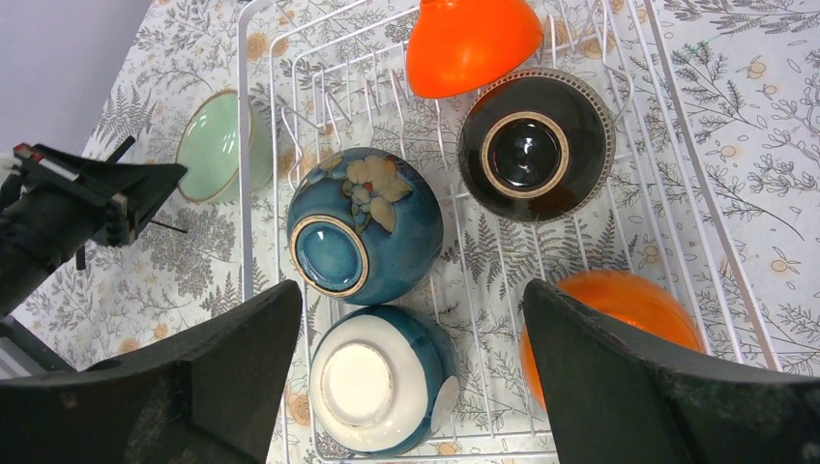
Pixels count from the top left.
In this image, the depth of the cream-white bowl near (377, 377) is roughly 11 in.
The lateral correction needed for the dark brown bowl near (535, 145) is to the right.
The TCP must translate sideways to align with the cream-white bowl near (377, 377), by 1 in left.
For the fingertips to be even with the dark brown bowl near (535, 145), the arm must advance 5 in.
The arm's lateral step to align the jaws with the teal blue bowl near (367, 237) is 1 in left.
